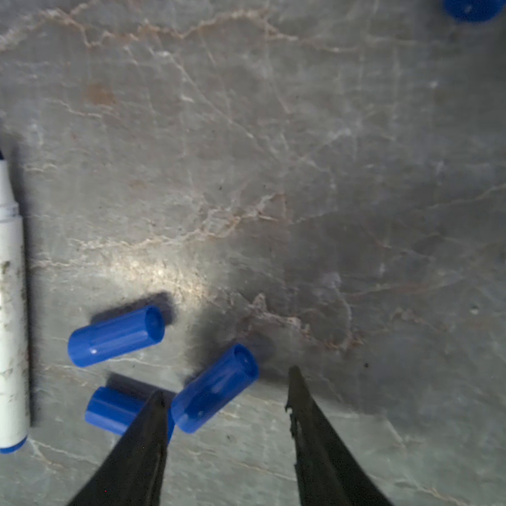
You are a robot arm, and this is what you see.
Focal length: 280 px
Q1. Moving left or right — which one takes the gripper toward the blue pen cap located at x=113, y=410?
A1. Left

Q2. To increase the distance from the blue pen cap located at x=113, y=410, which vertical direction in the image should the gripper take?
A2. Up

